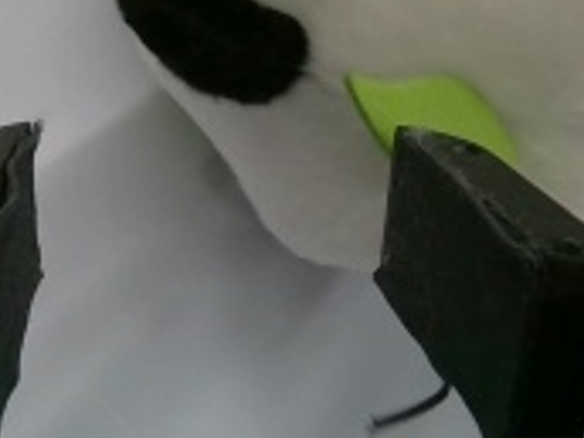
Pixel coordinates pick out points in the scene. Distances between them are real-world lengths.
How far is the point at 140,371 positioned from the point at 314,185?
6.6 centimetres

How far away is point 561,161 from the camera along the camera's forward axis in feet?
0.54

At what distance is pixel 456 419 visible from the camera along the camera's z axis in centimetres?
23.2

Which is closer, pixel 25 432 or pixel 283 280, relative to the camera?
pixel 25 432

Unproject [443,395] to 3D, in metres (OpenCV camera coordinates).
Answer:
(0.042, 0.051, 0.234)

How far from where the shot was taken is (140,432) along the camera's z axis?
0.18 metres

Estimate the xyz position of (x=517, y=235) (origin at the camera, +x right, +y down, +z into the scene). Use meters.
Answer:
(0.022, 0.001, 0.080)

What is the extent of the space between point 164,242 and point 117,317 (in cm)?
2.9

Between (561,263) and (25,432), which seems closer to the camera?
(561,263)

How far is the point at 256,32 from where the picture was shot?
0.487ft

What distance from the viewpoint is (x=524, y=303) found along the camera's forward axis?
7.7 centimetres

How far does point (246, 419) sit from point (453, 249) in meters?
0.12

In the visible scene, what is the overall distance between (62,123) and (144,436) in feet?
0.32

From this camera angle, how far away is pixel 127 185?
0.22 metres

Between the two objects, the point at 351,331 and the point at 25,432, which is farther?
the point at 351,331

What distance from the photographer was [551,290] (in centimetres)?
7.6

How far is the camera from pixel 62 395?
17.7 centimetres

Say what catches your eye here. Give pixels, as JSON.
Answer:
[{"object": "black ear", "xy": [208, 32]}]
